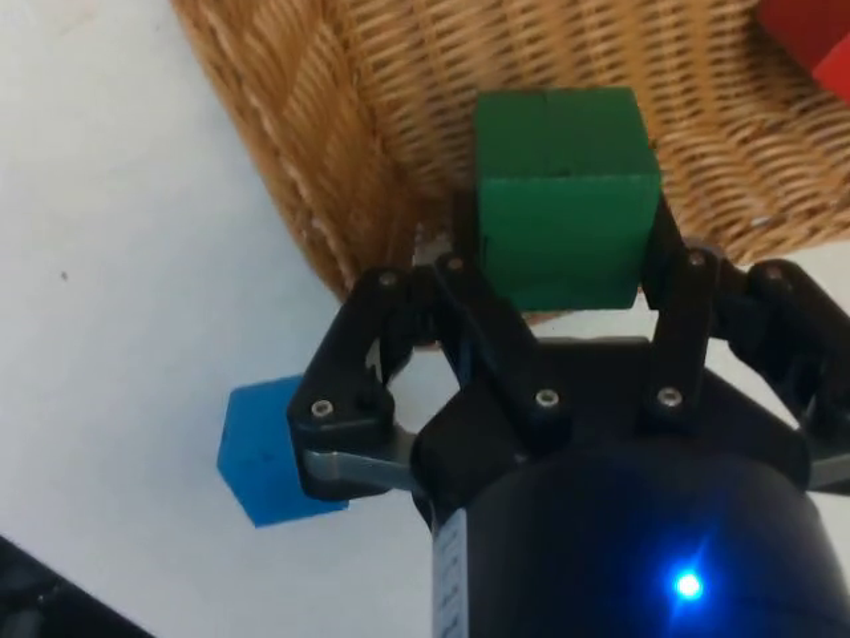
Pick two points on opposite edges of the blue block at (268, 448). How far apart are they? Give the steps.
True size ≈ 7.0 cm
Endpoints: (245, 387), (295, 519)
Size in pixels = √((295 - 245)² + (519 - 387)²) = 141 px
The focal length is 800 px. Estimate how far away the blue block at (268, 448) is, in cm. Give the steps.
Depth = focal length × true size / size in pixels = 800 × 7.0 / 141 = 39.7 cm
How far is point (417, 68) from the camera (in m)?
0.289
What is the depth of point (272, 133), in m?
0.250
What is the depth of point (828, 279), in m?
0.383
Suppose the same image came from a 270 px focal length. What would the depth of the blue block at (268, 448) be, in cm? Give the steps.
Depth = focal length × true size / size in pixels = 270 × 7.0 / 141 = 13.4 cm
